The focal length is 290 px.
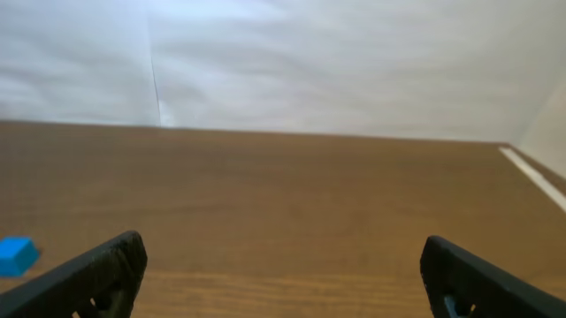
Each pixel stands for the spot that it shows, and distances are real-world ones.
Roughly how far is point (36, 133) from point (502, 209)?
846 millimetres

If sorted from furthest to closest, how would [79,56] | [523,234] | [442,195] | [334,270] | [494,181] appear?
1. [79,56]
2. [494,181]
3. [442,195]
4. [523,234]
5. [334,270]

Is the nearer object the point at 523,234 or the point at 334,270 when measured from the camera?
the point at 334,270

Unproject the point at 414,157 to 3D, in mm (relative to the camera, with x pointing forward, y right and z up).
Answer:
(574, 263, 9)

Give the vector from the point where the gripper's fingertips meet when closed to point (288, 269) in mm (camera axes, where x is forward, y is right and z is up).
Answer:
(221, 7, -89)

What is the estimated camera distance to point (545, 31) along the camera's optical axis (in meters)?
0.543

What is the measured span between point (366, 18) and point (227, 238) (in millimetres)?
452

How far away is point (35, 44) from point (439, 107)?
2.660ft

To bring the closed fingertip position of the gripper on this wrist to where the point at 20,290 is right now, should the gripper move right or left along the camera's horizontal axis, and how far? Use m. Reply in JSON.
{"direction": "left", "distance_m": 0.056}

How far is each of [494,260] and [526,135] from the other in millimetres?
458

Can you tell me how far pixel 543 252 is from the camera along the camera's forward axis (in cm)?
36.8

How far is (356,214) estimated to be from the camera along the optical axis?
41.1cm

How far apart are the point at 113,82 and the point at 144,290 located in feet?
1.511

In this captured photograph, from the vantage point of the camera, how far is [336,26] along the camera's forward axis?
20.91 inches

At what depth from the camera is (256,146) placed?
0.576 metres

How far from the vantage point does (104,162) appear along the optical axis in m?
0.494

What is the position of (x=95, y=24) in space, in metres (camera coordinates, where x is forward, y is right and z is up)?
(0.529, -0.342, 0.254)

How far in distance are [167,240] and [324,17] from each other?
454 mm

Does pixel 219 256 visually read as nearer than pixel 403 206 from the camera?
Yes

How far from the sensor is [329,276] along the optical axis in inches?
12.42

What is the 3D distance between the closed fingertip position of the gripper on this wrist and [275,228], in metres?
0.283

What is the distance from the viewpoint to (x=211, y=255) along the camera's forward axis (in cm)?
33.0

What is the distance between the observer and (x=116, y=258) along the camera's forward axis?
84 millimetres

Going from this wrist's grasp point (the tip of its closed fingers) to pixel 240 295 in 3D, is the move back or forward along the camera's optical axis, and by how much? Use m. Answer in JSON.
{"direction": "forward", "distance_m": 0.189}

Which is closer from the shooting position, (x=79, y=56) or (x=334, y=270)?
(x=334, y=270)

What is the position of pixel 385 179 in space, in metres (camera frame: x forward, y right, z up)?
(0.495, 0.177, -0.030)

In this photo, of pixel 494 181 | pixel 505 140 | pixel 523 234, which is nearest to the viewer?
pixel 523 234
